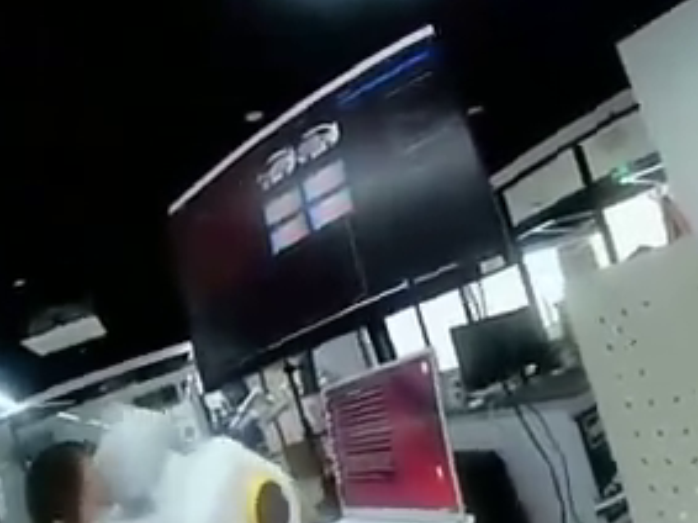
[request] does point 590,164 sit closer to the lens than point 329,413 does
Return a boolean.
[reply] False
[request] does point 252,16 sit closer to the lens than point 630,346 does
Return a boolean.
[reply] False
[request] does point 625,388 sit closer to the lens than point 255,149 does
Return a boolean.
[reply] True
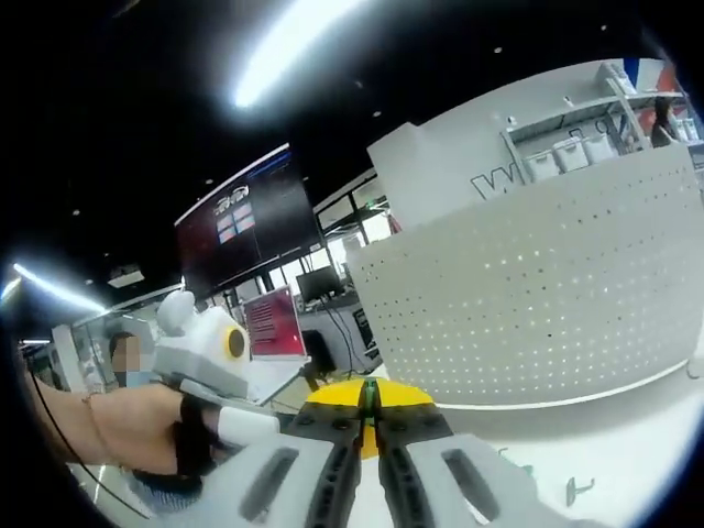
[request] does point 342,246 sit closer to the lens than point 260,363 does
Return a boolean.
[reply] False
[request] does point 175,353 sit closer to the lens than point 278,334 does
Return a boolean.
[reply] True
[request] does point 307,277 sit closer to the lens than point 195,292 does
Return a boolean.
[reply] False
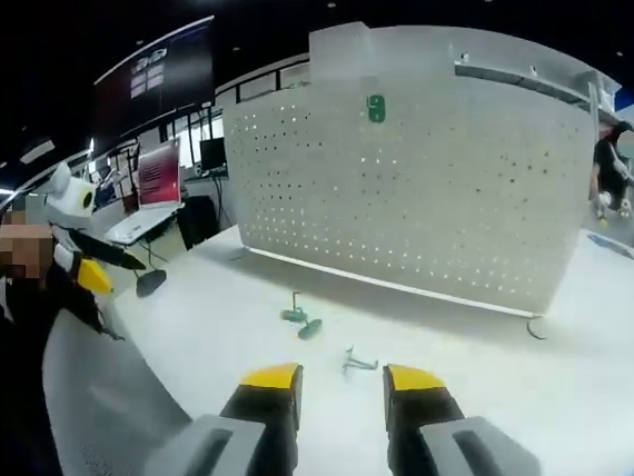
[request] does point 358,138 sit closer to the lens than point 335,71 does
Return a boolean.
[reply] True
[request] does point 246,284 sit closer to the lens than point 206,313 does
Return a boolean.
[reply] False
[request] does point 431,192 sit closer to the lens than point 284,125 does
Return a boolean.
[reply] True
